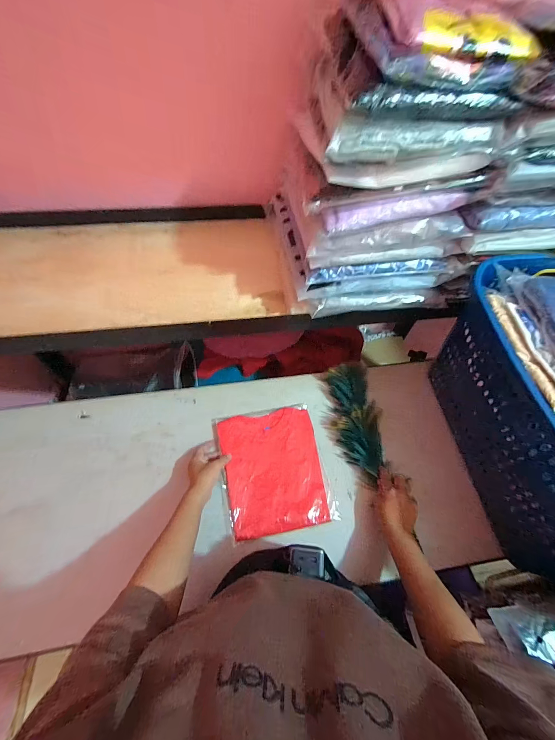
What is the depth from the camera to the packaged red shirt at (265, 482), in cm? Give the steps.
Opposite edges: (261, 412), (285, 533)
Actual span across the view ≈ 26.2 cm
Span in the image = √((285 − 261)² + (533 − 412)²) = 123 px
Focal length ≈ 300 px
Distance = focal length × actual span ÷ span in the image = 300 × 26.2 ÷ 123 = 63.9 cm
